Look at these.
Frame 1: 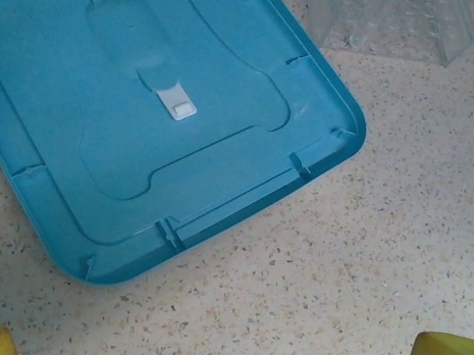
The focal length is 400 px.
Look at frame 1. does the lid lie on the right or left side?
Left.
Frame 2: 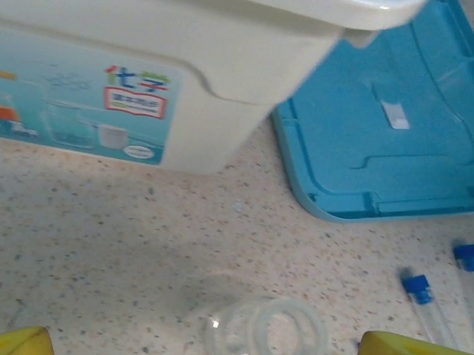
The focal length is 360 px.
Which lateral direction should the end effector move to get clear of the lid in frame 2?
Left.
